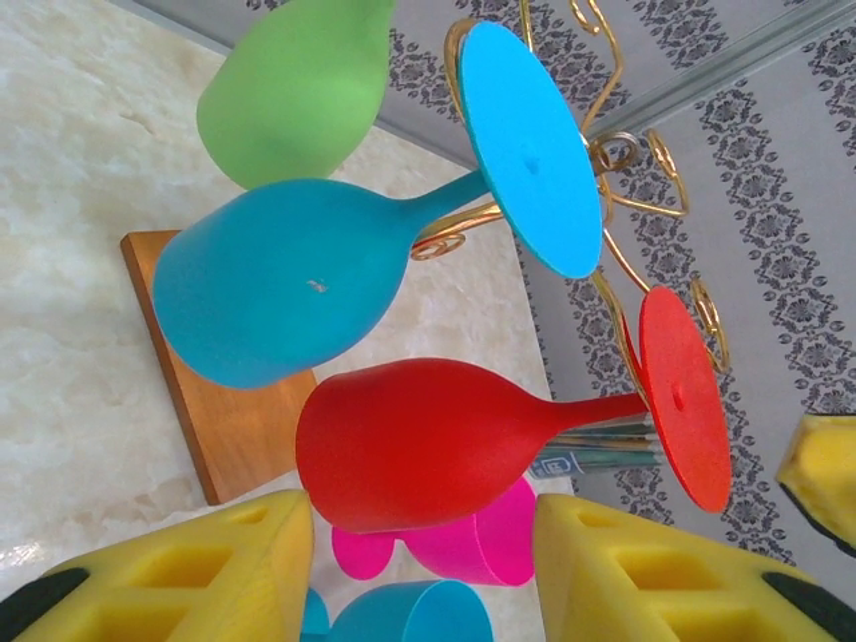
So if I just push forward from here, do I pass within 0.03 m of the red bowl at <416, 442>? True or false?
False

What advance is still needed to bring the fingertips level with the red bowl at <416, 442>? Roughly is fine. Answer in a sentence.
Depth-wise, along the approach, the red bowl at <416, 442> lies in front of the fingers by 0.10 m.

